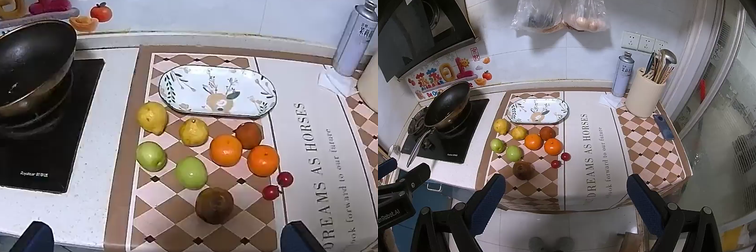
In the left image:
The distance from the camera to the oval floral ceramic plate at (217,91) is 25.4 inches.
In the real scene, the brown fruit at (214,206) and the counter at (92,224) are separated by 8.7 inches, point to point.
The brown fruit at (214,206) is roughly 2.6 inches across.
